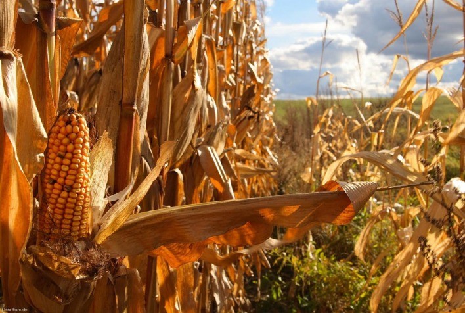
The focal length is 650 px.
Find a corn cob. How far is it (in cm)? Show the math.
Location: (66, 180)
Opposite edges: (62, 237), (71, 109)
Size in pixels = sqrt((71 - 62)**2 + (237 - 109)**2) = 128 px
Real size ~ 16.0 cm
Distance = focal length * real size / size in pixels = 650 * 16.0 / 128 = 81.2 cm
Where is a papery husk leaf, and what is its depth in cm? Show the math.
Location: (238, 216)
Opposite edges: (102, 244), (374, 191)
Size in pixels = sqrt((374 - 102)**2 + (244 - 191)**2) = 277 px
Real size ~ 37.9 cm
Distance = focal length * real size / size in pixels = 650 * 37.9 / 277 = 88.9 cm
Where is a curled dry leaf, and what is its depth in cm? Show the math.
Location: (133, 199)
Opposite edges: (96, 242), (174, 144)
Size in pixels = sqrt((174 - 96)**2 + (242 - 144)**2) = 125 px
Real size ~ 16.7 cm
Distance = focal length * real size / size in pixels = 650 * 16.7 / 125 = 86.8 cm
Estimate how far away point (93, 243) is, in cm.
84.7
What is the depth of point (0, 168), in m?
0.80
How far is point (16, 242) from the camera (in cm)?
80.4
